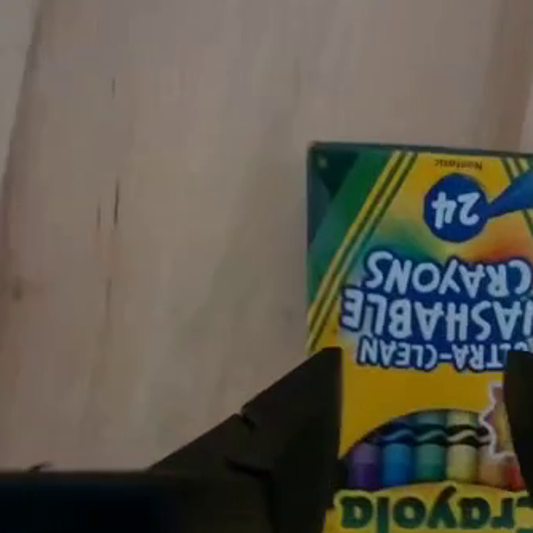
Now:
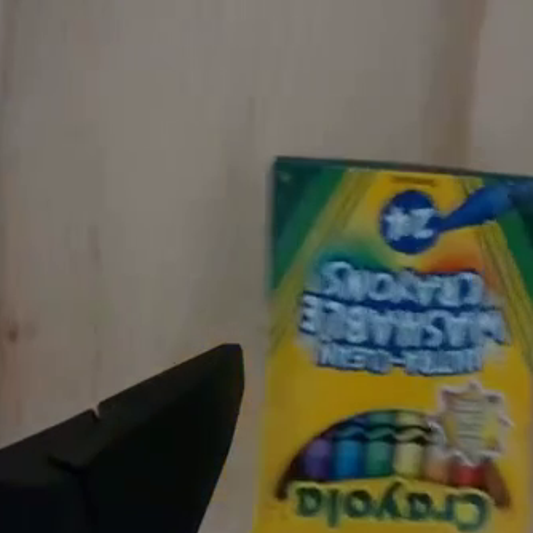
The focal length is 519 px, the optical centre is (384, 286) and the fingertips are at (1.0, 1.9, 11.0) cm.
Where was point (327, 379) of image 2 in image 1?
[371, 378]
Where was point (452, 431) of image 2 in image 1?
[504, 431]
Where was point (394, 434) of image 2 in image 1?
[445, 436]
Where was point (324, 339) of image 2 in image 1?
[367, 335]
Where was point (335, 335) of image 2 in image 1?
[378, 331]
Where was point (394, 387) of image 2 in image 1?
[443, 385]
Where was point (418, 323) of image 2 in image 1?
[466, 315]
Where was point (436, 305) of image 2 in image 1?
[484, 296]
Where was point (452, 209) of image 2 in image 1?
[499, 194]
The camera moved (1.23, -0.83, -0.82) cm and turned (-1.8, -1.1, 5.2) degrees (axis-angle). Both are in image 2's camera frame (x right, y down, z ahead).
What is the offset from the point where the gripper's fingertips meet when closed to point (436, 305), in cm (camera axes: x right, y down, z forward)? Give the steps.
In image 1: (484, 296)
Lens distortion: small
Corrected for the turn = (484, 296) rotated by (1.8, 1.1, -5.2) degrees = (494, 270)
Disparity in x = 494 - 436 = 58 px
Pixels from centre = 494 - 384 = 110 px
Depth = (focal length × move right - pixels from centre × move ahead) / disparity = (519 × 1.23 - 110 × (-0.82)) / 58 = (638.37 - (-90.2)) / 58 = 728.57 / 58 = 12.6 cm
Right of the camera = (x - centre x) × depth / focal length = (436 - 384) × 12.6 / 519 = 1.3 cm
Down from the camera = (y - centre y) × depth / focal length = (305 - 286) × 12.6 / 519 = 0.5 cm
From the fingertips = (right, down, depth) - fingertips = (1.3, 0.5, 12.6) - (1.0, 1.9, 11.0) = (0.3, -1.4, 1.6) cm
Would closing now pinch that exact spot? no
